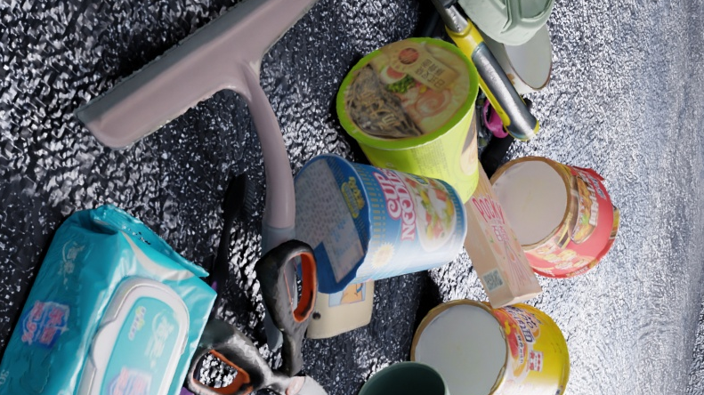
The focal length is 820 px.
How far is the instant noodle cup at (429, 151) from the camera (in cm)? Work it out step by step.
Edges: (363, 57), (467, 200)
Actual size across the view ~ 14.7 cm
Size in pixels = sqrt((467 - 363)**2 + (200 - 57)**2) = 177 px
Depth = focal length * actual size / size in pixels = 820 * 14.7 / 177 = 68.1 cm
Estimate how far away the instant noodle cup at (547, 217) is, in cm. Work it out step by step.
Edges: (526, 156), (583, 273)
Actual size across the view ~ 14.9 cm
Size in pixels = sqrt((583 - 526)**2 + (273 - 156)**2) = 130 px
Depth = focal length * actual size / size in pixels = 820 * 14.9 / 130 = 94.0 cm
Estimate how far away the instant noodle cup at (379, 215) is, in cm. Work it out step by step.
Edges: (295, 224), (466, 224)
Actual size across the view ~ 12.5 cm
Size in pixels = 466 - 295 = 171 px
Depth = focal length * actual size / size in pixels = 820 * 12.5 / 171 = 59.9 cm
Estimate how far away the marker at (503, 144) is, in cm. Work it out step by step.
Edges: (526, 97), (487, 175)
Actual size across the view ~ 10.1 cm
Size in pixels = sqrt((526 - 487)**2 + (175 - 97)**2) = 87 px
Depth = focal length * actual size / size in pixels = 820 * 10.1 / 87 = 95.2 cm
